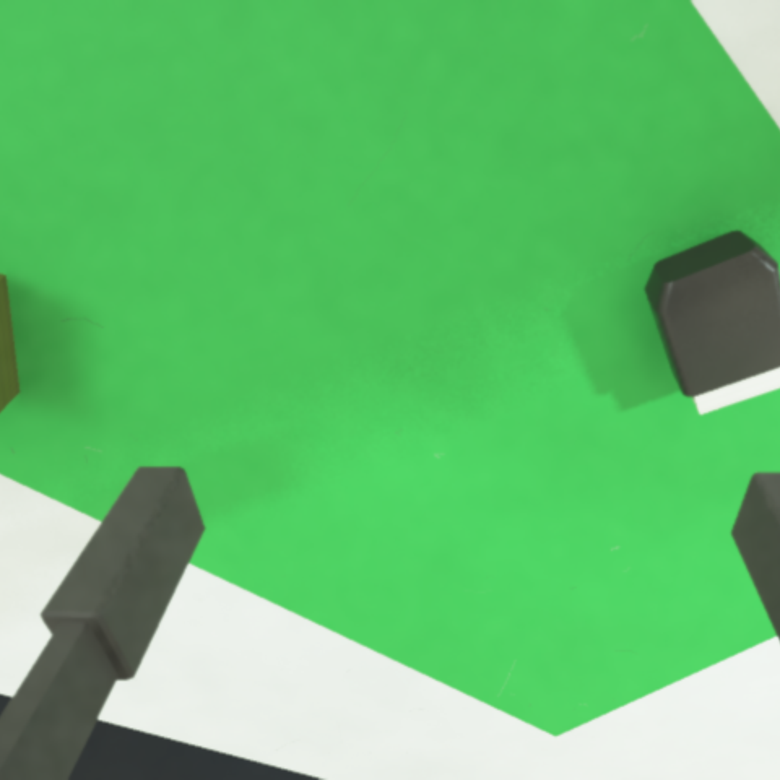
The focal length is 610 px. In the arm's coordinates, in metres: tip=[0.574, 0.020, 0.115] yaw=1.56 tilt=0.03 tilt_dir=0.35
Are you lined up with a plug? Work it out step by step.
Plug: at (722, 320)
Going straight down, the gripper lands at: (468, 309)
Error right in the image ≈ 0.060 m
Error up in the image ≈ 0.007 m
Image right, in the arm's axes = (cos(yaw), sin(yaw)) = (cos(1.56), sin(1.56)) = (0.011, 1.000)
Image up, in the arm's axes = (-sin(yaw), cos(yaw)) = (-1.000, 0.011)
Move = error right × image right + error up × image up = 0.060 × (0.011, 1.000) + 0.007 × (-1.000, 0.011) = (-0.006, 0.060) m
New position = tip + move = (0.574, 0.020) + (-0.006, 0.060) = (0.568, 0.080) m
Length of the move = √((-0.006)² + 0.060²) = 0.060 m
Lined up (within 0.02 m)? 0.060 ≥ 0.02, so no
